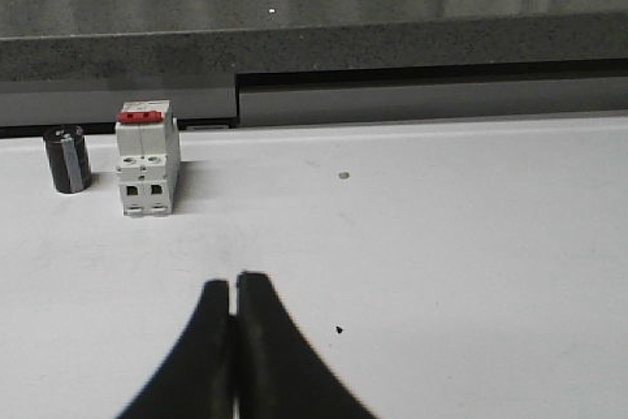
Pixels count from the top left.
the depth at the black cylinder?
(A) 80.3 centimetres
(B) 28.6 centimetres
(C) 134.6 centimetres
(D) 47.9 centimetres
D
How big is the black cylinder along its longest side?
(A) 5.2 centimetres
(B) 3.7 centimetres
A
To pick up the black cylinder, how wide is it across?
(A) 23.9 centimetres
(B) 5.7 centimetres
(C) 11.7 centimetres
(D) 2.8 centimetres
D
